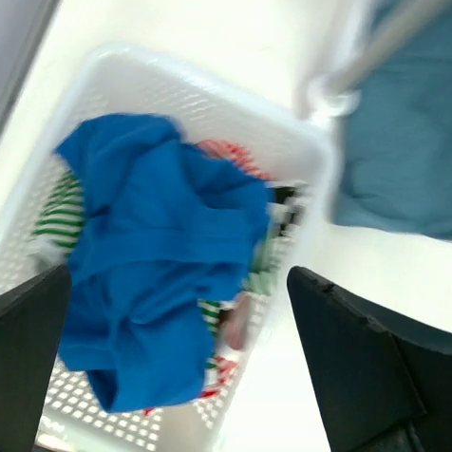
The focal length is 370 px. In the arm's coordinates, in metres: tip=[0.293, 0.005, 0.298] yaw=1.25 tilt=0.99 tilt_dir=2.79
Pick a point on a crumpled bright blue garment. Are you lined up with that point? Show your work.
Crumpled bright blue garment: at (159, 254)
Going straight down, the gripper lands at: (175, 275)
Gap right in the picture ≈ -0.013 m
Gap up in the picture ≈ 0.016 m
Picture right, in the arm's axes = (cos(yaw), sin(yaw)) = (cos(1.25), sin(1.25)) = (0.315, 0.949)
Picture up, in the arm's axes = (-sin(yaw), cos(yaw)) = (-0.949, 0.315)
Move = gap right × picture right + gap up × picture up = -0.013 × (0.315, 0.949) + 0.016 × (-0.949, 0.315) = (-0.019, -0.007) m
New position = tip + move = (0.293, 0.005) + (-0.019, -0.007) = (0.274, -0.002) m
Length of the move = √((-0.019)² + (-0.007)²) = 0.02025 m
Lined up (within 0.02 m)? 0.02025 ≥ 0.02, so no
